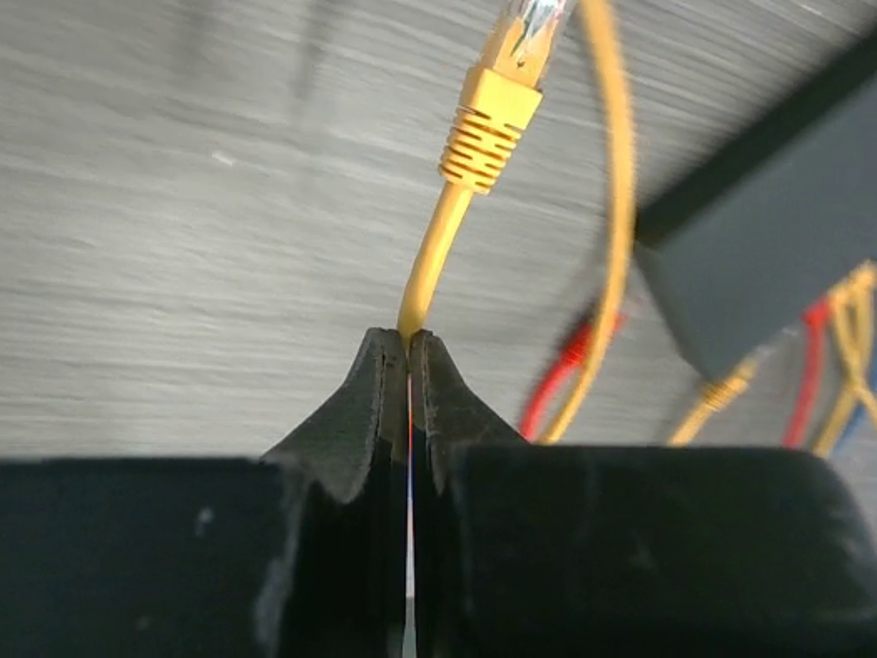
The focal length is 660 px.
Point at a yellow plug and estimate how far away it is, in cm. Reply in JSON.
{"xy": [498, 97], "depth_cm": 12.3}
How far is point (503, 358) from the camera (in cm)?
29.0
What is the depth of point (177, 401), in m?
0.24
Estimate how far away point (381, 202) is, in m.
0.23
